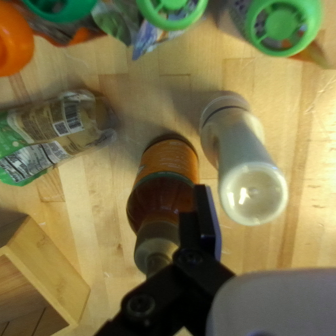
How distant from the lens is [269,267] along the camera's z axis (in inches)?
15.10

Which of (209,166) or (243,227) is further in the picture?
(243,227)

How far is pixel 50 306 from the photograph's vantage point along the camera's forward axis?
412 mm

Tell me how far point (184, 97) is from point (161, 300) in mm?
234

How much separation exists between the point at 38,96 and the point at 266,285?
29.3cm

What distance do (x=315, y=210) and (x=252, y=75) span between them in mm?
162

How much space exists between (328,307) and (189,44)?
0.26m

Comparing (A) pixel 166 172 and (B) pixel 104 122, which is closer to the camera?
(A) pixel 166 172

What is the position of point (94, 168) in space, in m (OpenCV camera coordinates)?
(-0.077, 0.001, 0.340)

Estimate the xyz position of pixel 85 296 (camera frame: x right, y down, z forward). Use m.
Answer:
(-0.101, 0.157, 0.396)

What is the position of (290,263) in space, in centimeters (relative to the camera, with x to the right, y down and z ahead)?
(14.3, 11.1, 37.9)

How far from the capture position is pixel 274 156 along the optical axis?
32.5 centimetres

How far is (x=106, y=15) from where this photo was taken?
0.15 m

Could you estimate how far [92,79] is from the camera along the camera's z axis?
11.90 inches

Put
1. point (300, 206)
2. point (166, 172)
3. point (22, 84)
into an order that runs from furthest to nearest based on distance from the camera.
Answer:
point (300, 206)
point (22, 84)
point (166, 172)

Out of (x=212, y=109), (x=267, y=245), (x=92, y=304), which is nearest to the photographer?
(x=212, y=109)

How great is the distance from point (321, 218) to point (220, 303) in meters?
0.32

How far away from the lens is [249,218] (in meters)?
0.19

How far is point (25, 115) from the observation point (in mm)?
296

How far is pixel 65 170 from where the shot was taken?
1.126 ft

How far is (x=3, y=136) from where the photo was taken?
314mm

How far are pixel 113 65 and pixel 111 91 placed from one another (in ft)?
0.08

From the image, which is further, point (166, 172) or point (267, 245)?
point (267, 245)
